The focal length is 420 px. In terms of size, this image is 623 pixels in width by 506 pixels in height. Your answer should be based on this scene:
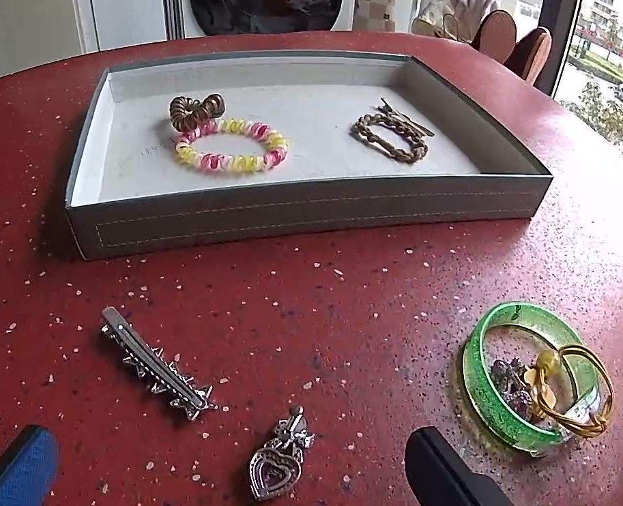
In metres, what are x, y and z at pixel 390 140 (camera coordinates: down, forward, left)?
(-0.085, 0.308, -0.061)

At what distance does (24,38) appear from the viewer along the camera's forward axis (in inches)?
30.97

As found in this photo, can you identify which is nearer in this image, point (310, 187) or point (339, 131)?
point (310, 187)

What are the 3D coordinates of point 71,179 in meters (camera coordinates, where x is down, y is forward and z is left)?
(-0.041, 0.185, 0.117)

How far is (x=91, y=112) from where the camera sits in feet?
0.81

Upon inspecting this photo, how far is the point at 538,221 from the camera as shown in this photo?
0.888 feet

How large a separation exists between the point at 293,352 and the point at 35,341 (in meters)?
0.12

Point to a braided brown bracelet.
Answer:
[388, 140]

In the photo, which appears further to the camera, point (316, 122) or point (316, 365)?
point (316, 122)

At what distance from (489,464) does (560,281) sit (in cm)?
13.6

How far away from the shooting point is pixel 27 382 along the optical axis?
5.57 inches

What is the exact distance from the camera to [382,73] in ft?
1.28

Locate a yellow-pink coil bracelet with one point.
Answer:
(231, 153)

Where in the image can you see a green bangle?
[530,383]

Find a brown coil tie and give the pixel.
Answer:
(196, 108)

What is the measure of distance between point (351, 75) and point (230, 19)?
1.04 meters

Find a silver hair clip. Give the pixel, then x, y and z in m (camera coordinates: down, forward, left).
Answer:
(153, 365), at (0.043, 0.149, 0.060)

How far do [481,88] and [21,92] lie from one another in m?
0.53

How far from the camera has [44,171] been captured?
0.825 ft

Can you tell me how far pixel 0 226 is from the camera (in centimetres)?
20.9

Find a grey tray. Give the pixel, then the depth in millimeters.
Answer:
[294,221], 214 millimeters

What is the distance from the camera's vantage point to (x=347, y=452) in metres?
0.14
